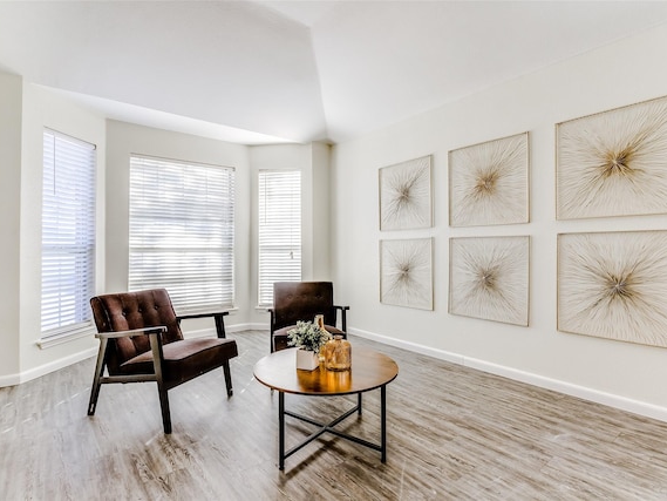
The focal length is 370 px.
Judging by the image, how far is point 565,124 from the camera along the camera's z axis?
297 cm

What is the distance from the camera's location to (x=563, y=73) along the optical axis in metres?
2.99

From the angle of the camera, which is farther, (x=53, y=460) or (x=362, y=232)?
(x=362, y=232)

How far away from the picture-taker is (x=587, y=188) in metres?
2.84

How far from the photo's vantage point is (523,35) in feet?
9.48

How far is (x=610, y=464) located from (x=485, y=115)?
2.90 metres

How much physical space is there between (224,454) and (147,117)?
12.4 feet

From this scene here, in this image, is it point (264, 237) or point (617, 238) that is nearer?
point (617, 238)

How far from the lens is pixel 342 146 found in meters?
5.21

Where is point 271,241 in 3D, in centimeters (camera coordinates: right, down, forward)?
(-91, -14, 538)

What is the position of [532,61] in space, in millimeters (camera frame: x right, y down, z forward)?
(1679, -1589, 3080)

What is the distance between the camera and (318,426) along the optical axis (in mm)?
2394

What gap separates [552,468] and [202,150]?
4968 millimetres

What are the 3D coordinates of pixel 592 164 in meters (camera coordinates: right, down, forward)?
(2.00, -0.66, 2.83)

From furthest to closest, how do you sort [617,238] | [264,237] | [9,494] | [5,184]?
[264,237], [5,184], [617,238], [9,494]

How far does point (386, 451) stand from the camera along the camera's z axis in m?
2.11

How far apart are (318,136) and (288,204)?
105 cm

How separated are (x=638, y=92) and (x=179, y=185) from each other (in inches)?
188

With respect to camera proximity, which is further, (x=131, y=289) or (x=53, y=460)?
(x=131, y=289)

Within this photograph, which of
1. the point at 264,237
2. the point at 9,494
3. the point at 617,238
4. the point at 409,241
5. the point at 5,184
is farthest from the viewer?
the point at 264,237

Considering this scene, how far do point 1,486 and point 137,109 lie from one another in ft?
11.5

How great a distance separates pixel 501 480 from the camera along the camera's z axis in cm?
189

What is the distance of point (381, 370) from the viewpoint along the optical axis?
2275 mm
